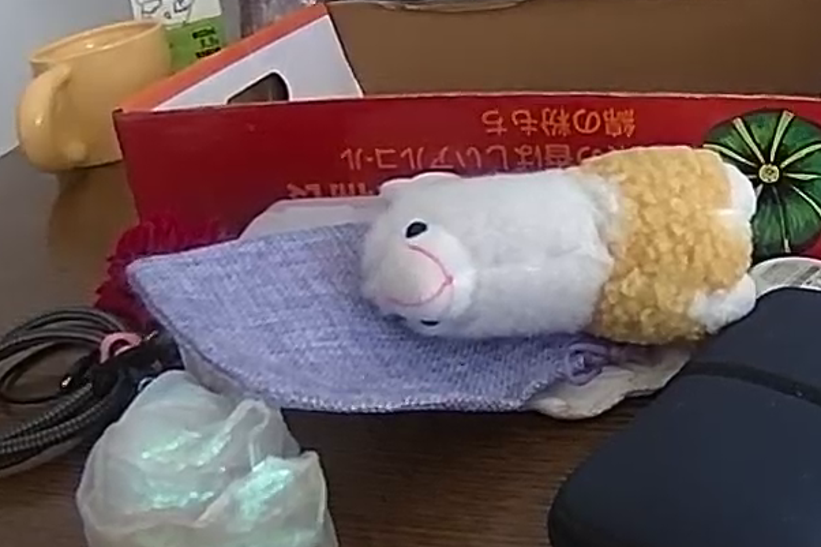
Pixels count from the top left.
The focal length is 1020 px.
Input: I'm about to grab the plush sheep. How wide is it?
A: 25.3 centimeters
B: 8.3 centimeters
C: 14.5 centimeters
D: 4.8 centimeters
Output: D
Input: Estimate the physical length of the plush sheep from the picture.
A: 16.9 centimeters
B: 7.7 centimeters
C: 11.4 centimeters
Output: C
Input: distance from the plastic bag at 203,512 to the lilac cloth pouch at 272,314?
A: 12.9 centimeters
B: 6.2 centimeters
C: 8.9 centimeters
D: 18.8 centimeters
Output: C
Input: camera to the plastic bag at 203,512 distance pls
A: 21.6 centimeters
B: 12.1 centimeters
C: 6.8 centimeters
D: 38.6 centimeters
Output: A
